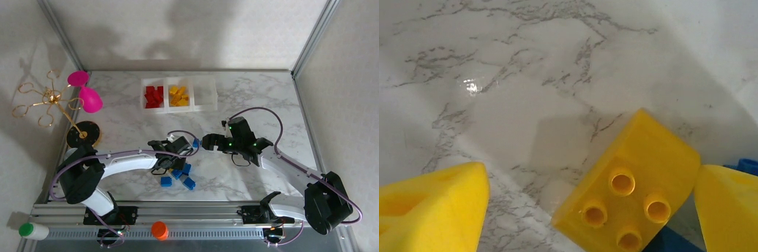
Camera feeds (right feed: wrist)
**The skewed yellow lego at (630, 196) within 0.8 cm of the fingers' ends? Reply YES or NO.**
NO

